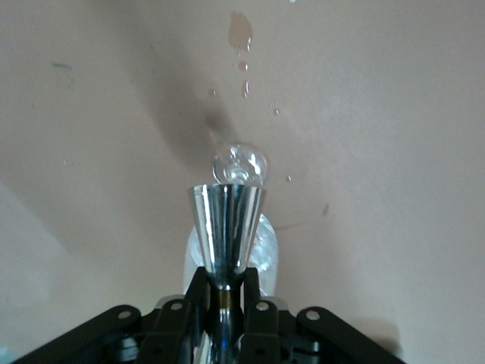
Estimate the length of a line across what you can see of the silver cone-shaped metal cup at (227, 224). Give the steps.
Real size ~ 5.0 cm
Opposite edges: (227, 184), (227, 290)
Size in pixels = 290 - 184 = 106 px
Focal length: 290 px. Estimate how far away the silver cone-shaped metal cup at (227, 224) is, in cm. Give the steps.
Distance = focal length * real size / size in pixels = 290 * 5.0 / 106 = 13.7 cm
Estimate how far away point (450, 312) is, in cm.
50.3
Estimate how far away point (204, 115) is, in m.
0.333
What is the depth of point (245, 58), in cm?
29.9
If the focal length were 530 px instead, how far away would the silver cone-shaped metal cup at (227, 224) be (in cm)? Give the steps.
Distance = focal length * real size / size in pixels = 530 * 5.0 / 106 = 25.0 cm
